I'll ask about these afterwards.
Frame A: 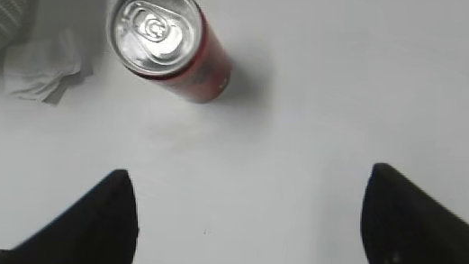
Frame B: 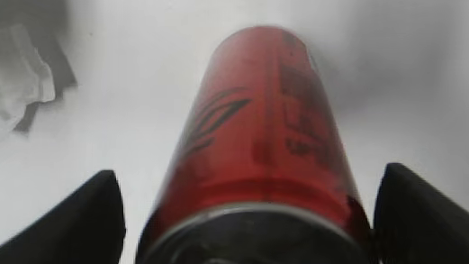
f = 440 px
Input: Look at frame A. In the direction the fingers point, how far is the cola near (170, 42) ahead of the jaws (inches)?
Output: Close to 5.4 in.
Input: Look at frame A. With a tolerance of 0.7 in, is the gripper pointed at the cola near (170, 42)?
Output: no
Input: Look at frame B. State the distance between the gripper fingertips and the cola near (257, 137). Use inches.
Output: 1.0 in, roughly.
